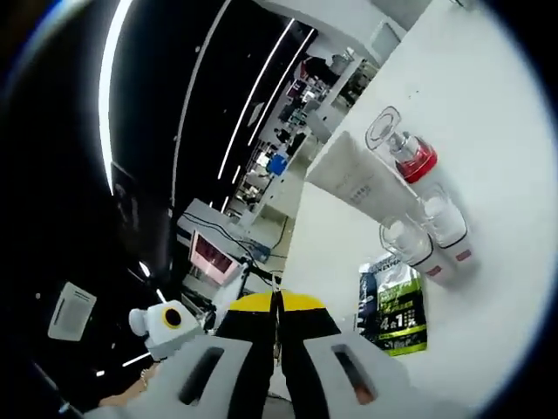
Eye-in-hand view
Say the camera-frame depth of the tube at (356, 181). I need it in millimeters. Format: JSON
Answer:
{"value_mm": 143}
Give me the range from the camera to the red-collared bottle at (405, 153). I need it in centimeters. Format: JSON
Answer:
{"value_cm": 11.1}
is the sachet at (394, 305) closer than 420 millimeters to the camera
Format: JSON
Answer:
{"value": true}
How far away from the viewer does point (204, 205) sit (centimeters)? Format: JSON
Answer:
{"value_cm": 463.6}
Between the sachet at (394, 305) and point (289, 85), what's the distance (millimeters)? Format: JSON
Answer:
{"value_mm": 5773}
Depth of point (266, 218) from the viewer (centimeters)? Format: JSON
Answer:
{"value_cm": 398.3}
